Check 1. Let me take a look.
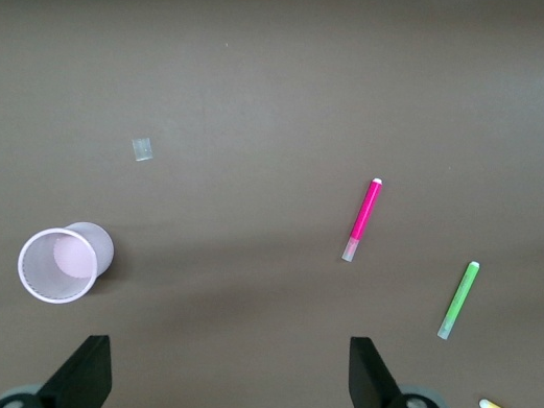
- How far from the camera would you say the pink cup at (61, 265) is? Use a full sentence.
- The pink cup at (61, 265) is at a depth of 54.7 centimetres.
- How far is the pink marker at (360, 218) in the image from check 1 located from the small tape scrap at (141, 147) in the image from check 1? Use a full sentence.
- distance from the pink marker at (360, 218) in the image from check 1 to the small tape scrap at (141, 147) in the image from check 1 is roughly 33.6 centimetres
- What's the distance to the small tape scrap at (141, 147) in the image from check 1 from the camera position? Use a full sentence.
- The image puts the small tape scrap at (141, 147) in the image from check 1 at a depth of 56.0 centimetres.
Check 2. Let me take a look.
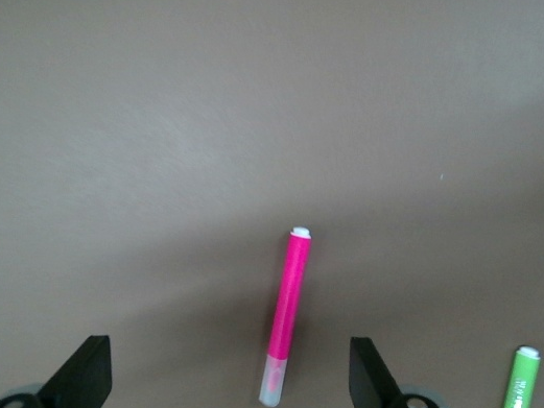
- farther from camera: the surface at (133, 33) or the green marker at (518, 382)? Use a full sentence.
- Comparing the surface at (133, 33) with the green marker at (518, 382), the object at greater depth is the green marker at (518, 382).
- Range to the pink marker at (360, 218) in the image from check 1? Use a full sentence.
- The depth at the pink marker at (360, 218) in the image from check 1 is 61.3 centimetres.
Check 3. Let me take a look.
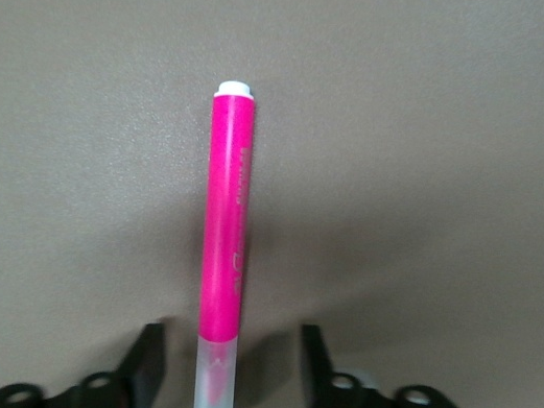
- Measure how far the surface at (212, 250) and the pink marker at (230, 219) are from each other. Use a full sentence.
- Taking depth into account, the surface at (212, 250) and the pink marker at (230, 219) are 1.3 centimetres apart.
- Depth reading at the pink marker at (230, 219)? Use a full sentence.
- From the viewpoint of this photo, the pink marker at (230, 219) is 14.3 centimetres away.
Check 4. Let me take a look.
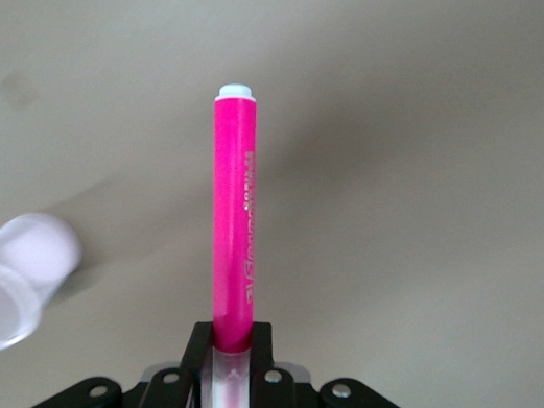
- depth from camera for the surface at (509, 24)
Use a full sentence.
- The distance from the camera to the surface at (509, 24) is 34.3 centimetres.
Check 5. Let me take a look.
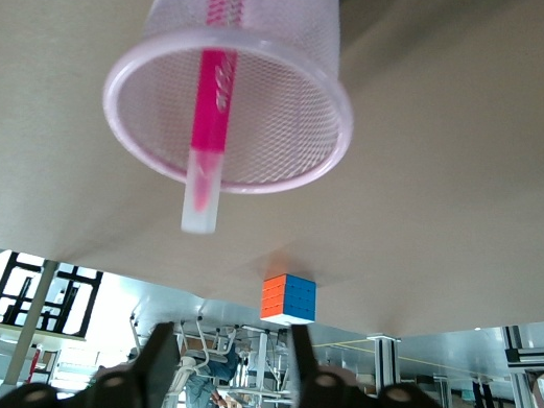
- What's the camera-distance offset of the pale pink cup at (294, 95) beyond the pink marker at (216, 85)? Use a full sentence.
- The extra depth of the pale pink cup at (294, 95) over the pink marker at (216, 85) is 5.0 centimetres.
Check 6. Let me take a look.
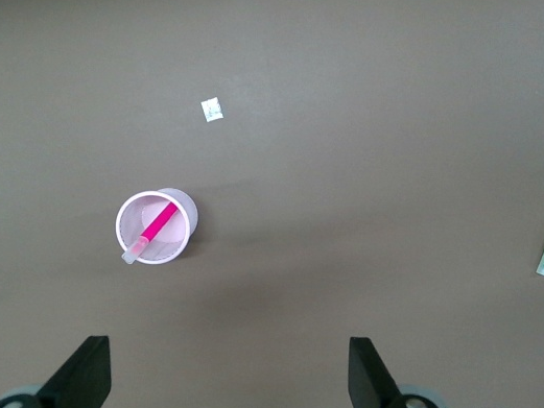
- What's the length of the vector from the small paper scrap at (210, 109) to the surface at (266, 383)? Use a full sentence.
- Measured point to point, the small paper scrap at (210, 109) and the surface at (266, 383) are 41.7 centimetres apart.
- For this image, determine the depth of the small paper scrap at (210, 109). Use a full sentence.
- The camera is separated from the small paper scrap at (210, 109) by 56.1 centimetres.
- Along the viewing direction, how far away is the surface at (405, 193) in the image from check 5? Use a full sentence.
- The depth of the surface at (405, 193) in the image from check 5 is 35.7 centimetres.
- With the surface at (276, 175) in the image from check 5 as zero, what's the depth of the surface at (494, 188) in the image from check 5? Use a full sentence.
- From the viewpoint, the surface at (494, 188) in the image from check 5 is farther than the surface at (276, 175) in the image from check 5 by approximately 15.9 centimetres.
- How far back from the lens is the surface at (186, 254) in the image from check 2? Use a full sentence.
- Looking through the camera, the surface at (186, 254) in the image from check 2 is about 29.7 centimetres away.
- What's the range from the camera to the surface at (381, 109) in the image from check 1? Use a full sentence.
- The depth of the surface at (381, 109) in the image from check 1 is 61.0 centimetres.
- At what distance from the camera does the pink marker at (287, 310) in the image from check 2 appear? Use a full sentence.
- The camera is separated from the pink marker at (287, 310) in the image from check 2 by 29.9 centimetres.
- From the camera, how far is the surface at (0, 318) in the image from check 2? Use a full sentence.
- The range from the camera to the surface at (0, 318) in the image from check 2 is 27.9 centimetres.
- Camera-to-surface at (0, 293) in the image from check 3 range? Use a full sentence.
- The surface at (0, 293) in the image from check 3 sits 15.0 centimetres from the camera.
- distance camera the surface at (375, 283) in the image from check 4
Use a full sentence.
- Looking through the camera, the surface at (375, 283) in the image from check 4 is about 44.9 centimetres away.
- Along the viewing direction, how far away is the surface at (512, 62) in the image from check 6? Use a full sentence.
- The surface at (512, 62) in the image from check 6 is at a depth of 57.6 centimetres.
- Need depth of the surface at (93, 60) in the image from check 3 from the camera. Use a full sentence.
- In camera coordinates, the surface at (93, 60) in the image from check 3 has a depth of 14.8 centimetres.
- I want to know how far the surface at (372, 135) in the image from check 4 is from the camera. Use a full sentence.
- The image puts the surface at (372, 135) in the image from check 4 at a depth of 37.9 centimetres.
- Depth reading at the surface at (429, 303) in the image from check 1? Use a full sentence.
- The distance from the camera to the surface at (429, 303) in the image from check 1 comes out to 64.9 centimetres.
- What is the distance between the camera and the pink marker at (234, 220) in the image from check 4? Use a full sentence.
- As far as I can tell, the pink marker at (234, 220) in the image from check 4 is 14.3 centimetres from the camera.
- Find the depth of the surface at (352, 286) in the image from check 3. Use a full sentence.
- The distance from the camera to the surface at (352, 286) in the image from check 3 comes out to 16.2 centimetres.
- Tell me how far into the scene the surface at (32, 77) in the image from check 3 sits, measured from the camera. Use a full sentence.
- The distance from the camera to the surface at (32, 77) in the image from check 3 is 14.7 centimetres.
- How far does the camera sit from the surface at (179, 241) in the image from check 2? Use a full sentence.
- The distance between the lens and the surface at (179, 241) in the image from check 2 is 29.6 centimetres.
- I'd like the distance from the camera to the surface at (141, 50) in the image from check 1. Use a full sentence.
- Relative to the camera, the surface at (141, 50) in the image from check 1 sits at a depth of 54.9 centimetres.
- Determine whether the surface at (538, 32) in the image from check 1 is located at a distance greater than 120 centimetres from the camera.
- No.
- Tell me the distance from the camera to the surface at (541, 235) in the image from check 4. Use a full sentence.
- Measured from the camera, the surface at (541, 235) in the image from check 4 is 43.1 centimetres away.
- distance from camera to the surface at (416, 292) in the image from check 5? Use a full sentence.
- From the lens, the surface at (416, 292) in the image from check 5 is about 61.9 centimetres away.
